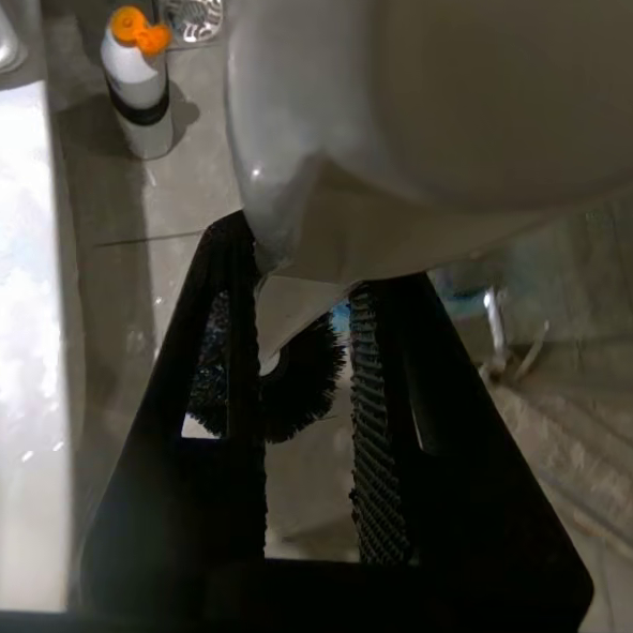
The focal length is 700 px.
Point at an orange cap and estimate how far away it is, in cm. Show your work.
Position in the image: (137, 33)
Edge pixels: (113, 17), (166, 46)
Size in the image = √((166 - 113)² + (46 - 17)²) = 60 px
Physical size ≈ 5.4 cm
Distance = focal length · physical size / size in the image = 700 · 5.4 / 60 = 63.0 cm
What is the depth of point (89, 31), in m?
0.89
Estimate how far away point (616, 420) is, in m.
0.85
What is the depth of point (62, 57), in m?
0.88
